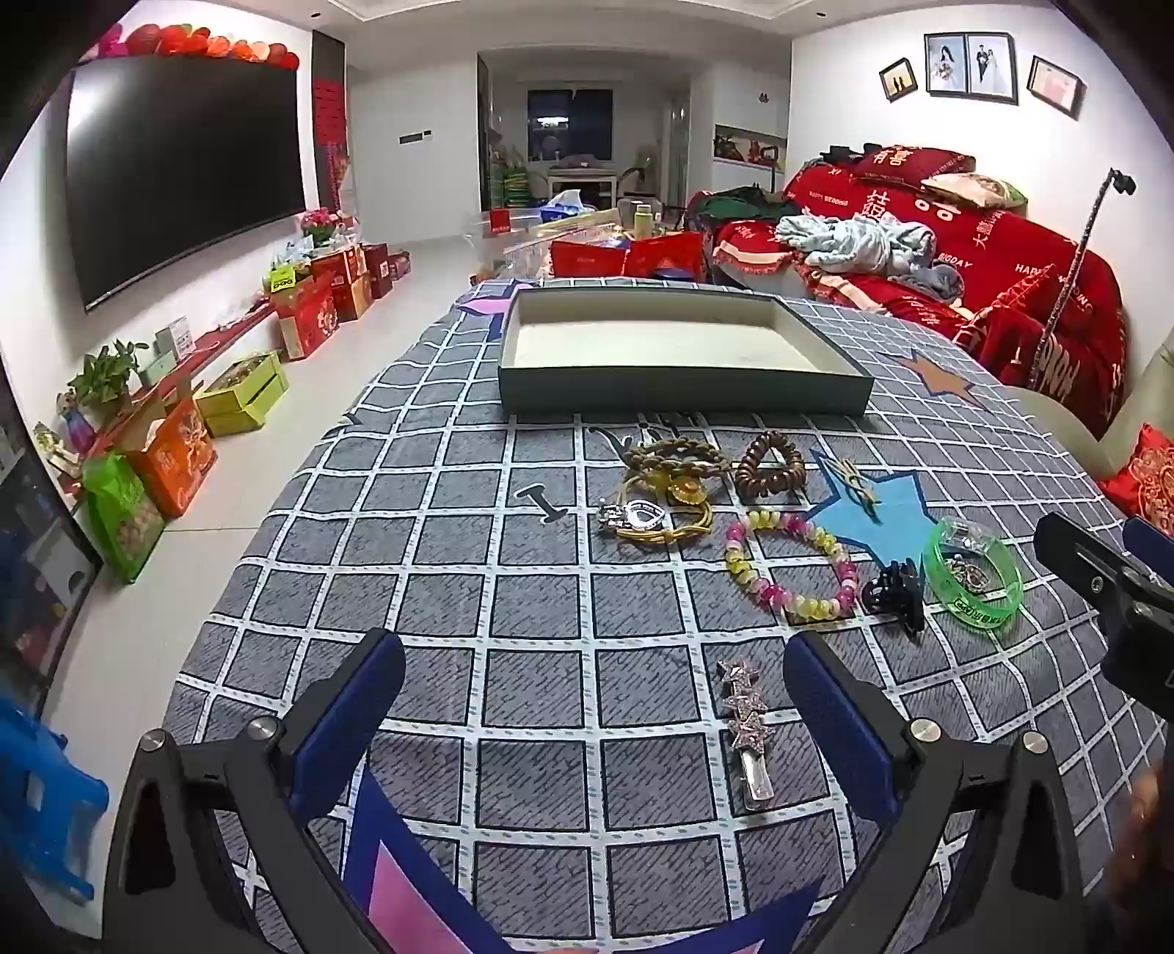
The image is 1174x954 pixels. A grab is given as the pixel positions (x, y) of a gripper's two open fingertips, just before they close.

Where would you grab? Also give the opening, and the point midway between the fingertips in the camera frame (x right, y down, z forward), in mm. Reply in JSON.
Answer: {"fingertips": [[732, 450], [810, 498]], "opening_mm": 59, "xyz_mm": [106, -17, 256]}

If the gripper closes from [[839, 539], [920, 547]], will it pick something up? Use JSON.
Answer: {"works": false, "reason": "misses"}

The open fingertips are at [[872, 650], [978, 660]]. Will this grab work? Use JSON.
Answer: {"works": false, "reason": "misses"}

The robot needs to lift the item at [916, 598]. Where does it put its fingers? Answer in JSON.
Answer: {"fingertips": [[863, 593], [924, 595]]}

